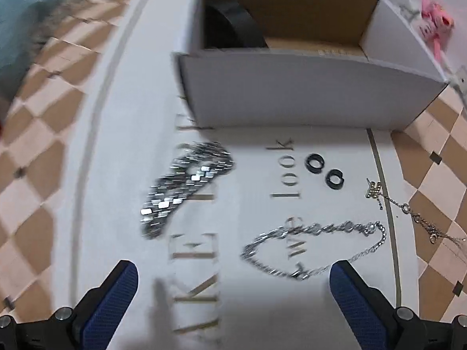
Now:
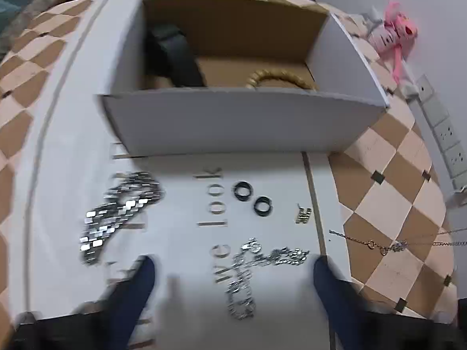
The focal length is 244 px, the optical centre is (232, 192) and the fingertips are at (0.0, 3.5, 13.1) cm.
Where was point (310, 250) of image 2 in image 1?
[382, 224]
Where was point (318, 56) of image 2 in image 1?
[373, 38]
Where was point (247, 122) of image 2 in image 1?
[321, 90]
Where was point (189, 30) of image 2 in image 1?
[248, 10]
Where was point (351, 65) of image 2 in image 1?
[407, 45]
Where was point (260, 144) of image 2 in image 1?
[330, 117]
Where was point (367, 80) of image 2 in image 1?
[424, 58]
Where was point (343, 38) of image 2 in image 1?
[396, 20]
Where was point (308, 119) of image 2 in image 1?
[377, 91]
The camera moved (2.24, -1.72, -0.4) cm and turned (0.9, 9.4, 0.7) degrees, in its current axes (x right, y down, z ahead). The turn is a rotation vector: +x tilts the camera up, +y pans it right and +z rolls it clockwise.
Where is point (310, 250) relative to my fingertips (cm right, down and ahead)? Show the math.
In image 1: (382, 224)
Lens distortion: significant, but it mostly cancels in the depth
With the camera's turn undone = (382, 224) rotated by (-0.9, -9.4, -0.7) degrees = (332, 224)
Disparity in y = 224 − 250 = -26 px
Pixels from centre = 224 − 192 = 32 px
Depth = (focal length × move down − pixels from centre × move ahead) ÷ disparity = (244 × (-1.72) − 32 × (-0.4)) ÷ (-26) = (-419.68 − (-12.8)) ÷ (-26) = -406.88 ÷ (-26) = 15.6 cm
Right of the camera ≈ 5.3 cm
Down from the camera ≈ 4.0 cm
From the fingertips = (right, down, depth) − fingertips = (5.3, 4.0, 15.6) − (0.0, 3.5, 13.1) = (5.3, 0.5, 2.5) cm
Between the fingers? no
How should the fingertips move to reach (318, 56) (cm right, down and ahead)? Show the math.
In image 1: (373, 38)
Lens distortion: too large to triangulate
Depth ≈ 20.7 cm
Right of the camera ≈ 8.7 cm
Down from the camera ≈ -13.7 cm
From the fingertips = (right, down, depth) − fingertips = (8.7, -13.7, 20.7) − (0.0, 3.5, 13.1) = (8.7, -17.2, 7.6) cm
Between the fingers? no
